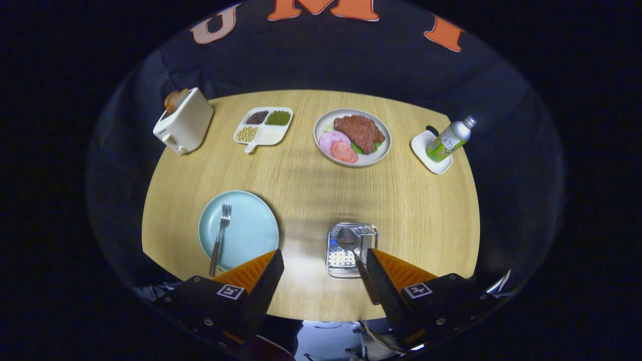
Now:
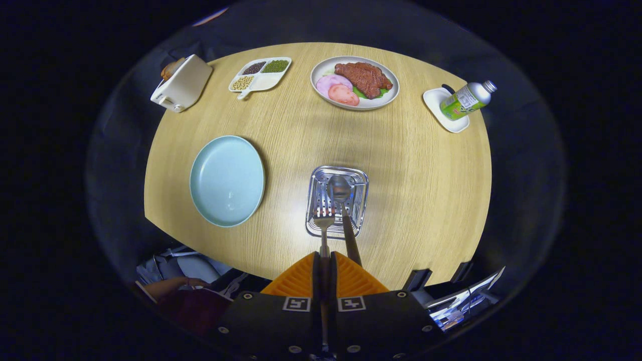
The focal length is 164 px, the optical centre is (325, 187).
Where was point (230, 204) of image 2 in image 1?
[246, 256]
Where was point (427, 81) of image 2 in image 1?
[413, 126]
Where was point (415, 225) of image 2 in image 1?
[416, 260]
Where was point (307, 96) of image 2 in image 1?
[311, 153]
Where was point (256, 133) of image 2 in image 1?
[265, 189]
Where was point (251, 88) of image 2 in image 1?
[256, 142]
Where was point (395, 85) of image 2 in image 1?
[387, 137]
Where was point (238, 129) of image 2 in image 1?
[246, 184]
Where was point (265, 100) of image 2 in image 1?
[271, 156]
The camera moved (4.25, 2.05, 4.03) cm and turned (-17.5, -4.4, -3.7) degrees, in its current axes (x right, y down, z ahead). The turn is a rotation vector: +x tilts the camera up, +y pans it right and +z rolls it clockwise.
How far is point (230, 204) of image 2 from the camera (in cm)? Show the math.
In image 1: (246, 256)
Lens distortion: too large to triangulate
Estimated depth ≈ 30.4 cm
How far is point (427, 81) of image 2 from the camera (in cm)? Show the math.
In image 1: (413, 126)
Lens distortion: too large to triangulate
Estimated depth ≈ 29.0 cm
